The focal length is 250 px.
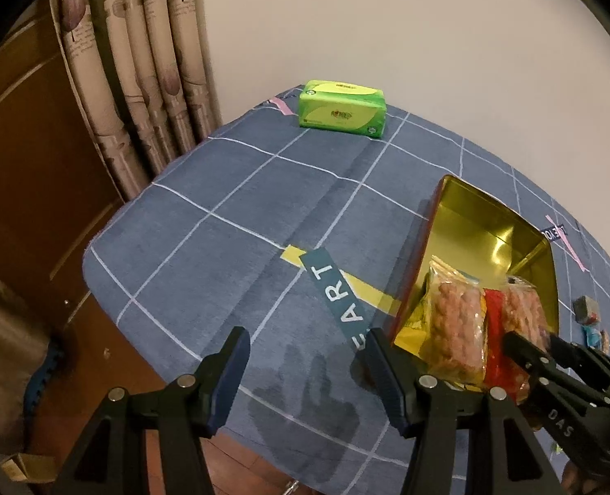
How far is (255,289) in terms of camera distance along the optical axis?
21.5 centimetres

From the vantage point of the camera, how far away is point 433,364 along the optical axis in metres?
0.14

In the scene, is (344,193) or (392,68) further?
(392,68)

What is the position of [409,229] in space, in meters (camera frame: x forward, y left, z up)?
(0.262, -0.115, 0.021)

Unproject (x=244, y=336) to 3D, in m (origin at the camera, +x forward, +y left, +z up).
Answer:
(0.104, 0.027, -0.039)

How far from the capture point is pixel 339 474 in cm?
12.8

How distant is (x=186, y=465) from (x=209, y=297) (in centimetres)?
18.1

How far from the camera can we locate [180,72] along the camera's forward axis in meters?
0.56

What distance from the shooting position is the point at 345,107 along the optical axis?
0.34m

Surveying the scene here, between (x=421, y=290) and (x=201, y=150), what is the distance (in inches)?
13.64

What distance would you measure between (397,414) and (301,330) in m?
0.14

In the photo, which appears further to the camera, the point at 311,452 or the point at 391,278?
the point at 391,278

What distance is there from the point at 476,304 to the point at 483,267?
0.11 metres

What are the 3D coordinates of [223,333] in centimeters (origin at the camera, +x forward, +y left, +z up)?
(19.1, 6.8, -7.0)

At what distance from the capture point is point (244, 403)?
6.27 inches

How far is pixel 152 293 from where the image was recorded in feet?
0.68

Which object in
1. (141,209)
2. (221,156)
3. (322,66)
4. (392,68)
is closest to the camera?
(141,209)

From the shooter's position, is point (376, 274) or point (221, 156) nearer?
point (376, 274)

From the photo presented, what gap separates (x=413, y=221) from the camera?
26.8 cm

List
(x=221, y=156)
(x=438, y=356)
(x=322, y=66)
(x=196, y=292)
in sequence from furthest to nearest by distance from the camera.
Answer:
(x=322, y=66) > (x=221, y=156) > (x=196, y=292) > (x=438, y=356)

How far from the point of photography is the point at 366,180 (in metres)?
0.30

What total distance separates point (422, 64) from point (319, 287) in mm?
480

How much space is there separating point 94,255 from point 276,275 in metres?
0.23
